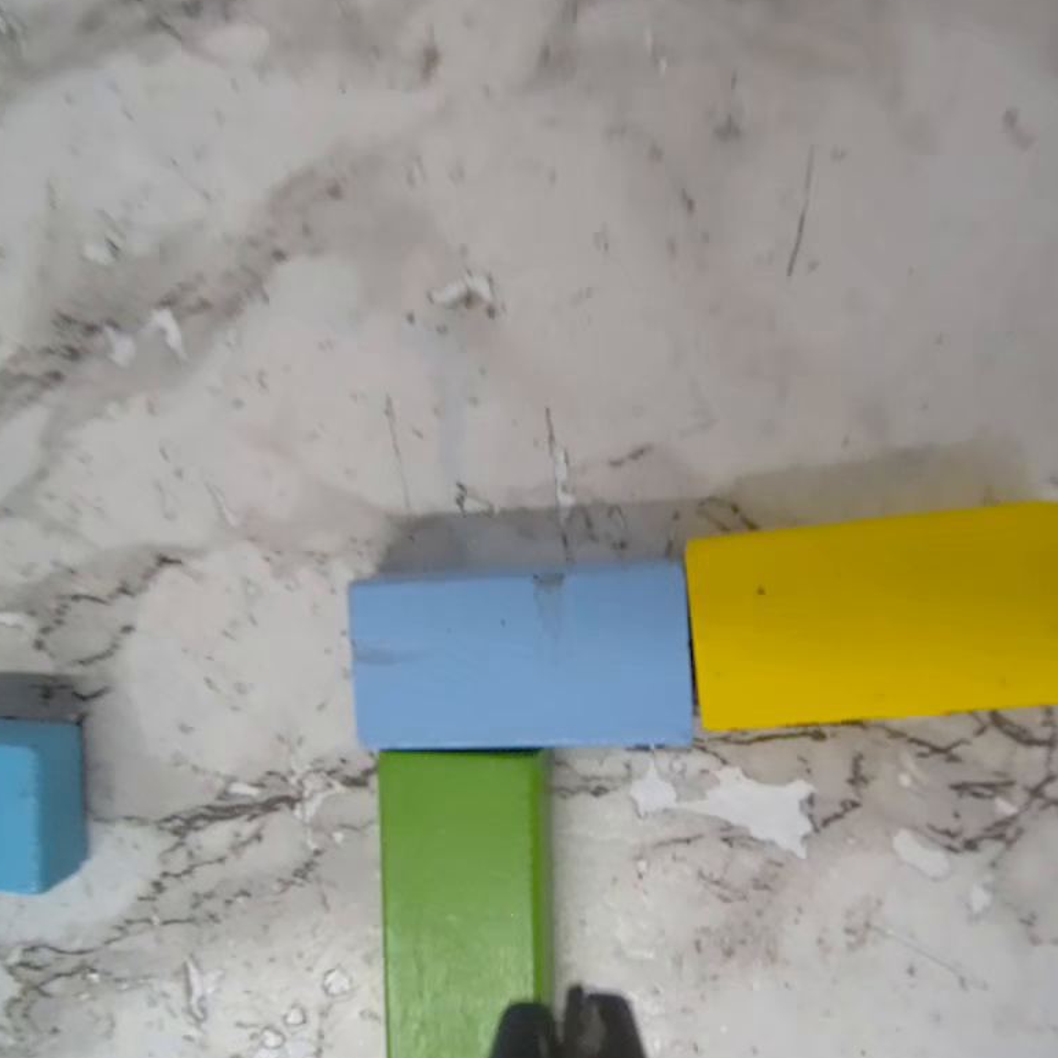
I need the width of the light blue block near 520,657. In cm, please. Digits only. 2.9
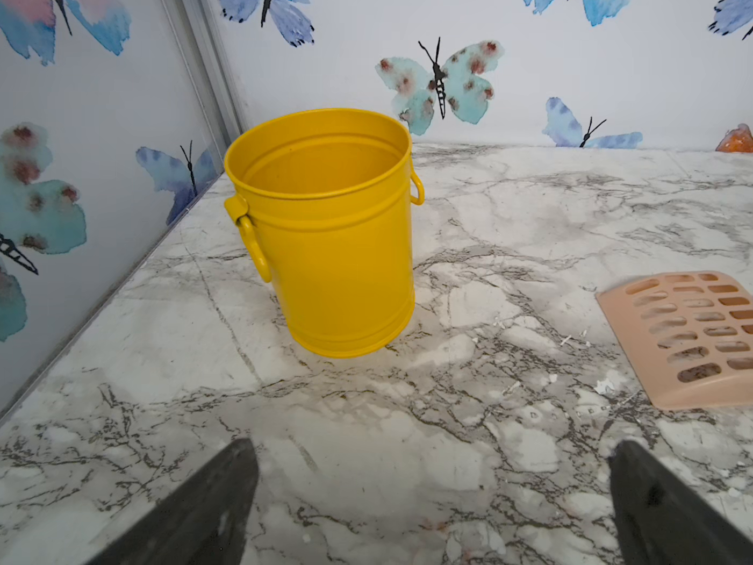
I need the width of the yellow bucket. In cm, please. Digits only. 8.4
